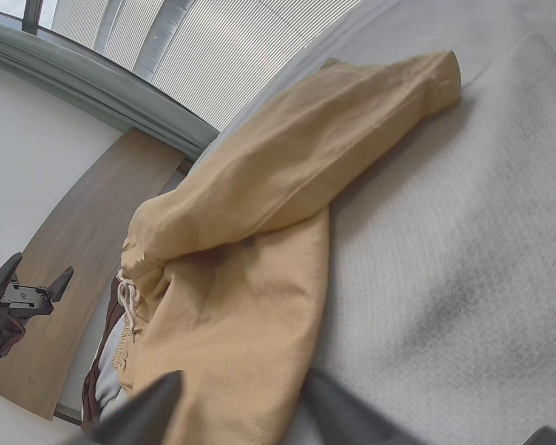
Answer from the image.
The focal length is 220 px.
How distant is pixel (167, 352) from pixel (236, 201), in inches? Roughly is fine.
4
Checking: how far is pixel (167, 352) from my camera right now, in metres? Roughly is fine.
0.11
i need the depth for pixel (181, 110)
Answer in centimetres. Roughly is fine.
111
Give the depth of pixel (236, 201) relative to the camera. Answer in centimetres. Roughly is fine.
12
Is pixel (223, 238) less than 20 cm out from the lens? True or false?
True.
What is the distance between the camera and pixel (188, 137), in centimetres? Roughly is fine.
121
